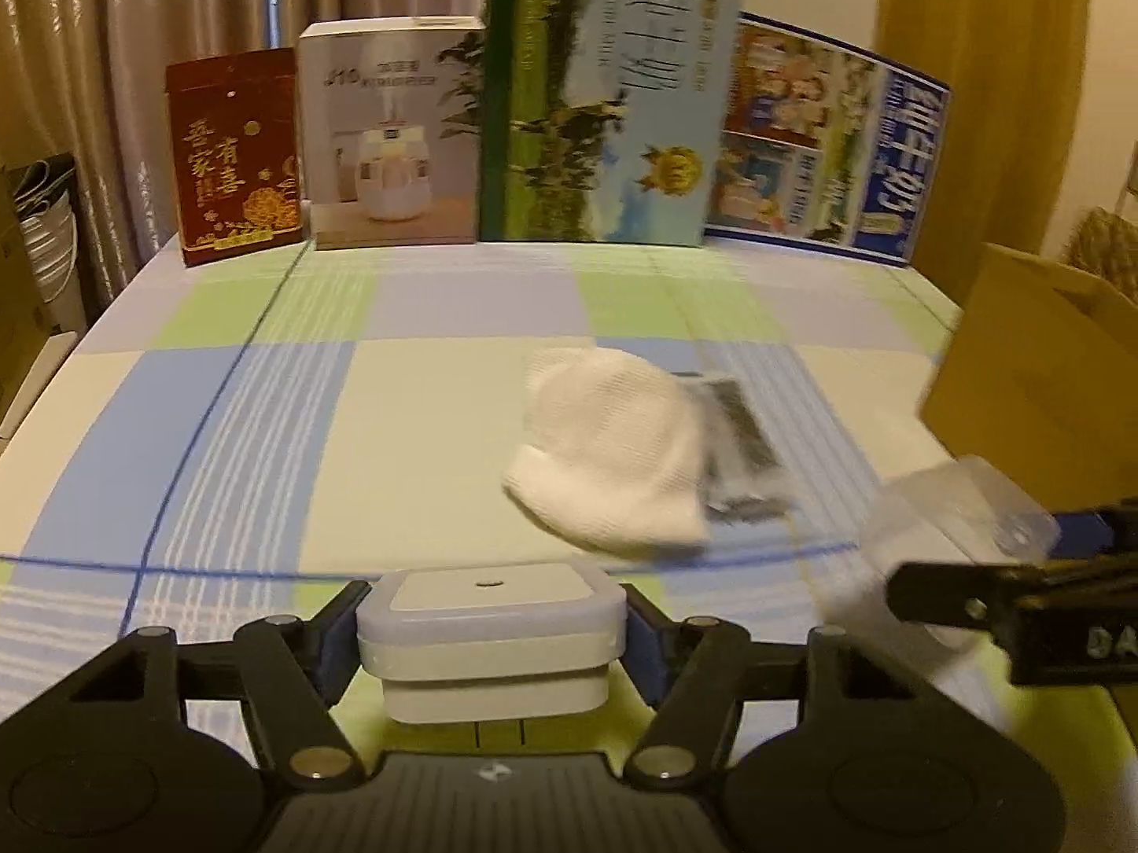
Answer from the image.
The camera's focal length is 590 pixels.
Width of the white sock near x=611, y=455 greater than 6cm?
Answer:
Yes.
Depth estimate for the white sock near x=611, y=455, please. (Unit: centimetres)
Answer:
23.3
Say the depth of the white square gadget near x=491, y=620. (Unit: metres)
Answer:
0.116
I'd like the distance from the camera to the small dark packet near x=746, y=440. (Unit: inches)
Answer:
10.1
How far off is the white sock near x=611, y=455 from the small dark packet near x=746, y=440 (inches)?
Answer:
2.9
